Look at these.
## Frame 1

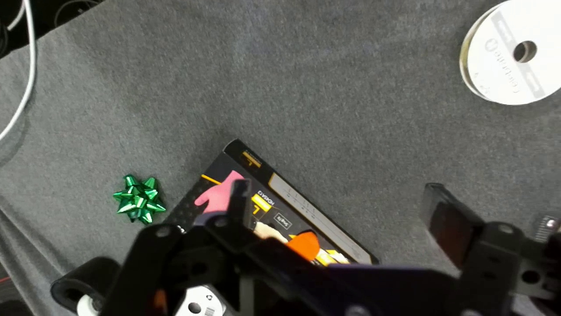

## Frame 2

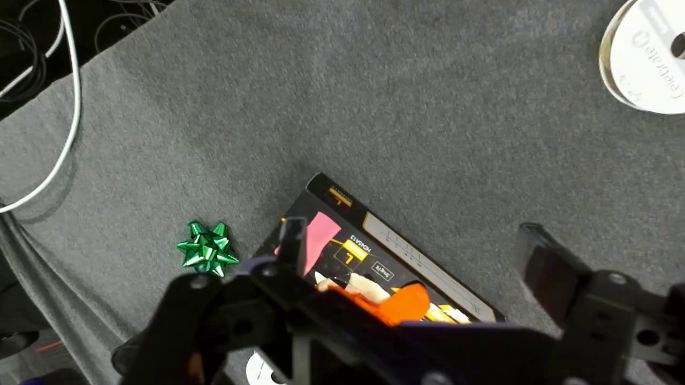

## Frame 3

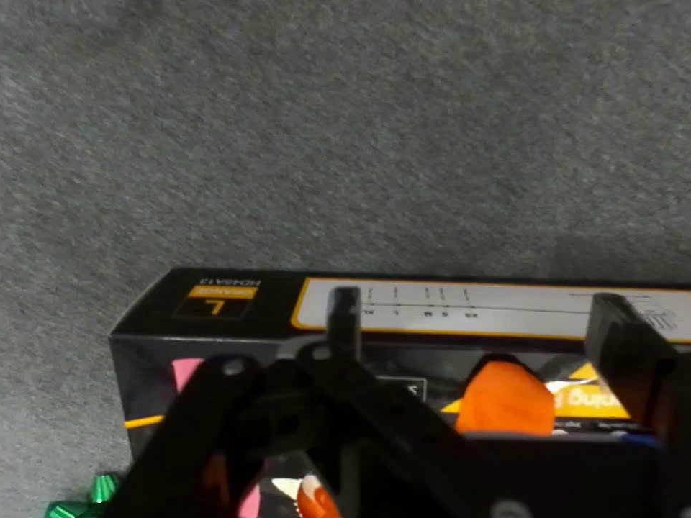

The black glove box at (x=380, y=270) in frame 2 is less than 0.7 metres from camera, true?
Yes.
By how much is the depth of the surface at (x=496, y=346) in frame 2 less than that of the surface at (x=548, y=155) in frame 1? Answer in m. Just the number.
0.258
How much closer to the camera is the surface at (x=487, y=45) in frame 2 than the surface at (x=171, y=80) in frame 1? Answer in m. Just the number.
0.055
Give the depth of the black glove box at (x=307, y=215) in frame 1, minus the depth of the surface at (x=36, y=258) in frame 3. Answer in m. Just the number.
0.120
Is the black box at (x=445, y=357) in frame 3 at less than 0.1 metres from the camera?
No.
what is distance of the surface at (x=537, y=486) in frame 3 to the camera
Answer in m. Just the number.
0.079
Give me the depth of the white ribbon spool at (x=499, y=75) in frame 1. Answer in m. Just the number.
0.319
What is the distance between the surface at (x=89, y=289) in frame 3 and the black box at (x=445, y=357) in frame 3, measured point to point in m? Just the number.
0.165
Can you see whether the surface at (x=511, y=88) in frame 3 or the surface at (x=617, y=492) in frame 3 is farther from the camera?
surface at (x=511, y=88) in frame 3
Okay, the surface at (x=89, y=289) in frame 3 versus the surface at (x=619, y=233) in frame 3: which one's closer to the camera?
surface at (x=619, y=233) in frame 3
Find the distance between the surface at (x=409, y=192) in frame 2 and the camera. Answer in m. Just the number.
0.385
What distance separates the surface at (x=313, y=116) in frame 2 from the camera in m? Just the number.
0.381
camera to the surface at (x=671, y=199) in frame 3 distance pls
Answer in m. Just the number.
0.205
